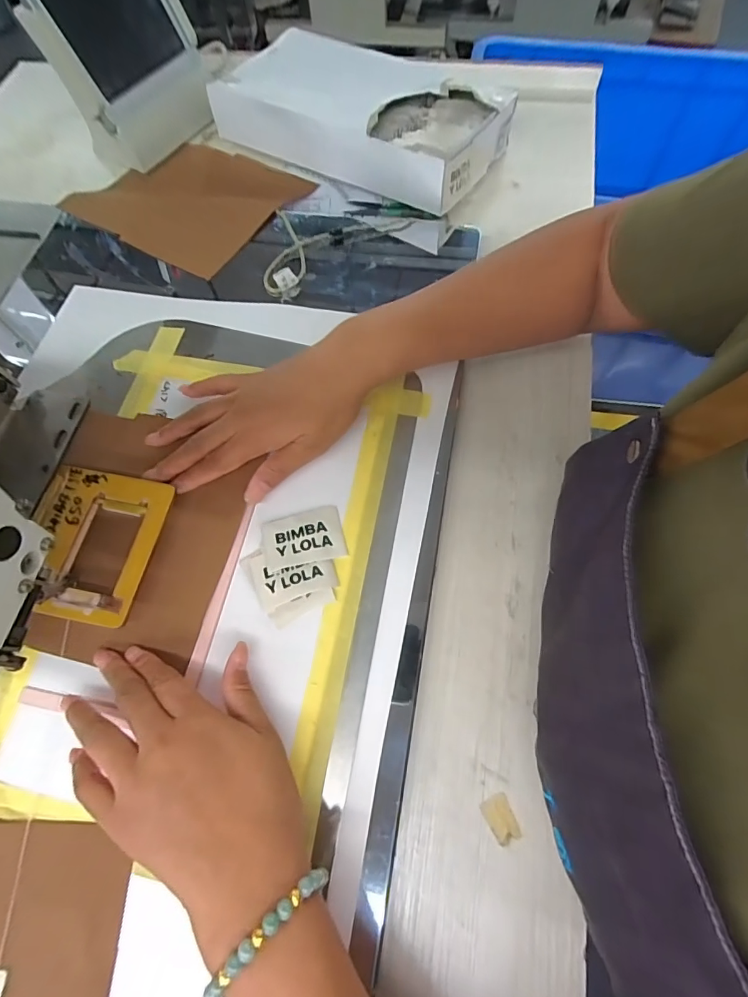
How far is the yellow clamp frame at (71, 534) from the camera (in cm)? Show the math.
Edges: (112, 473), (79, 622)
True size ≈ 10.9 cm
Size in the image = √((112 - 79)² + (622 - 473)²) = 153 px
Focal length ≈ 450 px
Depth = focal length × true size / size in the image = 450 × 10.9 / 153 = 32.1 cm
